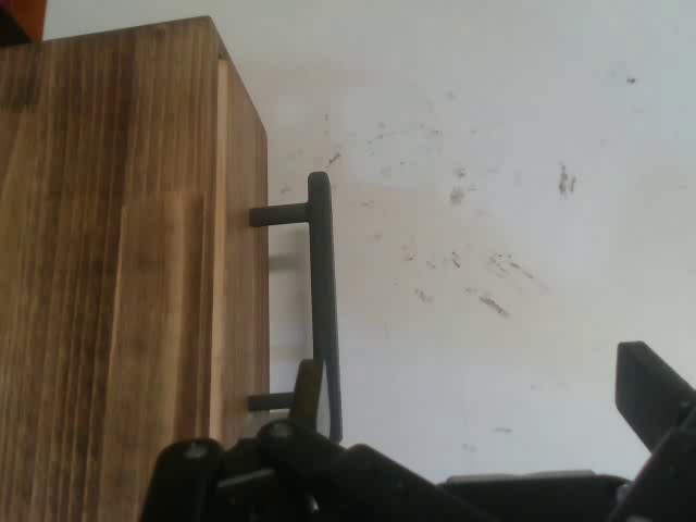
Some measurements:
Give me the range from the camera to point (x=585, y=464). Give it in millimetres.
423 mm
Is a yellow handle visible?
No
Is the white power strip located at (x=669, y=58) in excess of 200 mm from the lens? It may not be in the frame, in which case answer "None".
None
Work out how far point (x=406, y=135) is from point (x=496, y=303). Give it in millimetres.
156 mm
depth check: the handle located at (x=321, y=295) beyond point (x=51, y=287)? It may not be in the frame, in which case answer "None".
Yes
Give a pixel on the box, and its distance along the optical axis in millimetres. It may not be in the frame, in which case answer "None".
(x=110, y=283), 360 mm
